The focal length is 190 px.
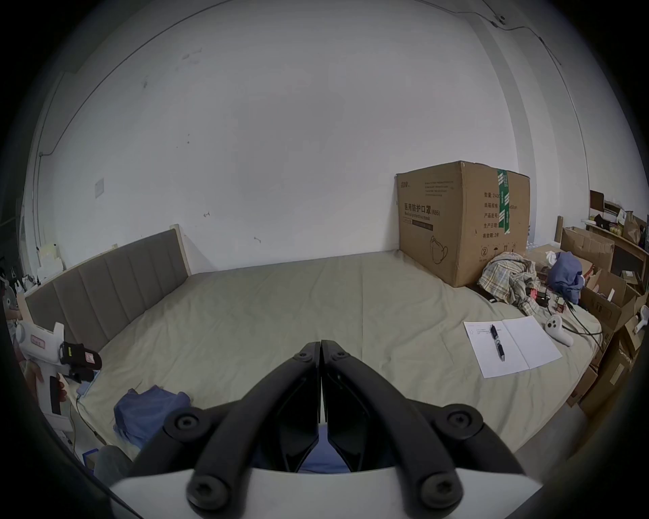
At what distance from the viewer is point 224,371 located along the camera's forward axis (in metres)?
0.387

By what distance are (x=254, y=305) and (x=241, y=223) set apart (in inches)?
25.37

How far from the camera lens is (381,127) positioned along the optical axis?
3.176 ft

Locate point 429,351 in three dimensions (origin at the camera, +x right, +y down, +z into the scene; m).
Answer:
(0.257, 0.224, 0.393)

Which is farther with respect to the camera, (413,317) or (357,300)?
(357,300)

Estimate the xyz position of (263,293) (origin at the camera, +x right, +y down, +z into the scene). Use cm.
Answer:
(-26.4, 14.5, 79.3)

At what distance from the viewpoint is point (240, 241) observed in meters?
1.165

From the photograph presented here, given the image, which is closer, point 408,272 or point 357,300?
point 357,300

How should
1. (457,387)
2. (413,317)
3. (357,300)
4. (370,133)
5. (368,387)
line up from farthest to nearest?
(370,133) → (357,300) → (413,317) → (457,387) → (368,387)

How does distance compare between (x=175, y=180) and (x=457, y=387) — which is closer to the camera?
(x=457, y=387)

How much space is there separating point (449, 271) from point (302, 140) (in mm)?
1034

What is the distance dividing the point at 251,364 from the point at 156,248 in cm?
97.0

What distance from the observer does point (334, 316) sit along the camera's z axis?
59.6cm

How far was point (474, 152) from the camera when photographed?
38.53 inches

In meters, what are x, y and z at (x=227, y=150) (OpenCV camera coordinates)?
(-0.606, -0.684, 0.976)

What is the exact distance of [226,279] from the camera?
3.321ft

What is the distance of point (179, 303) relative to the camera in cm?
74.0

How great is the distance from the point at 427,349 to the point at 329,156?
1064 mm

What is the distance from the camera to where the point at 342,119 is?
3.119ft

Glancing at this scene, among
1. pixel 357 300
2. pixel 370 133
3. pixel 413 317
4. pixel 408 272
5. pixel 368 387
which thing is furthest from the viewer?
pixel 370 133

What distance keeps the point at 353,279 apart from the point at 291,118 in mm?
990

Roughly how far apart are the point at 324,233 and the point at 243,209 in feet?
1.737

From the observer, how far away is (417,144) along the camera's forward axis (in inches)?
39.17
